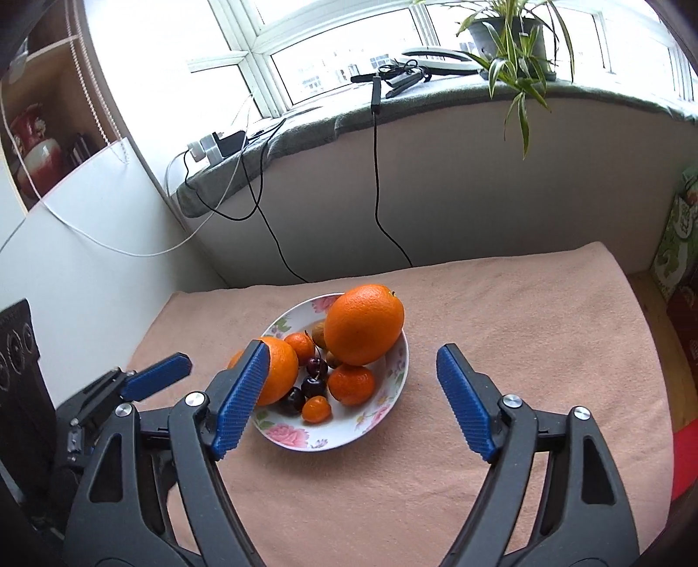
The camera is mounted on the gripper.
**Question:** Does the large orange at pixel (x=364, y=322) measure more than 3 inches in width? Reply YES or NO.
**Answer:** NO

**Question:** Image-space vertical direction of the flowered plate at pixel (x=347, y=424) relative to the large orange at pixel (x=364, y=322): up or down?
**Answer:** down

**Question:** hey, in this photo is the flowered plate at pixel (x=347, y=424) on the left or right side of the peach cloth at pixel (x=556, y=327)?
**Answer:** left

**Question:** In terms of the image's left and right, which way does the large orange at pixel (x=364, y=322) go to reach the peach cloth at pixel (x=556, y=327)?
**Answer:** right

